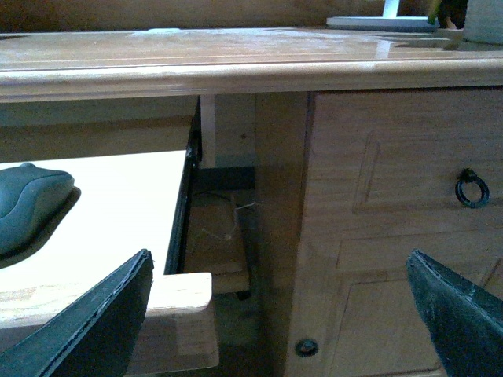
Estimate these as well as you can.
In the pointing direction, the distance still to close between the jaws and the mouse @ 27,204 is 88 mm.
With respect to the gripper tips, the lateral displacement of the mouse @ 27,204 is 149 mm to the left.
